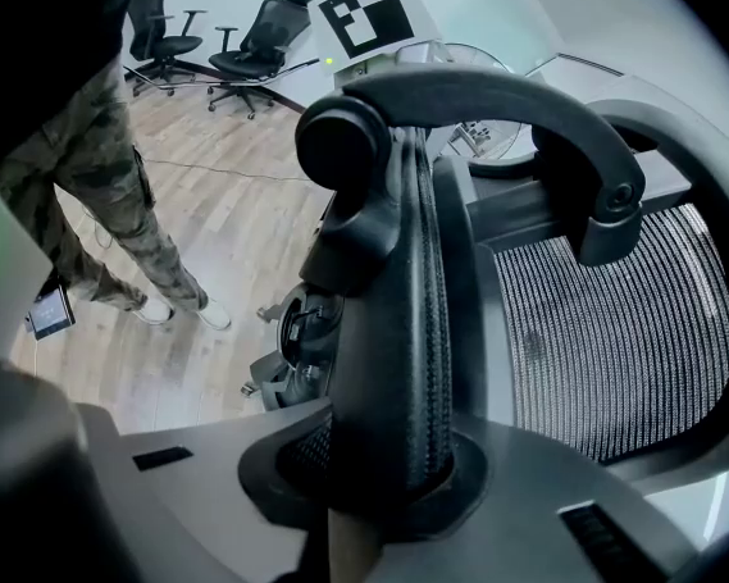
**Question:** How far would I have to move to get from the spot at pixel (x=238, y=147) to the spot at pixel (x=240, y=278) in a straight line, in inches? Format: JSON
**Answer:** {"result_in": 41.1}

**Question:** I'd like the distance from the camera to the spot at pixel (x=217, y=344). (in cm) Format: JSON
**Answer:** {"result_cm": 75.8}

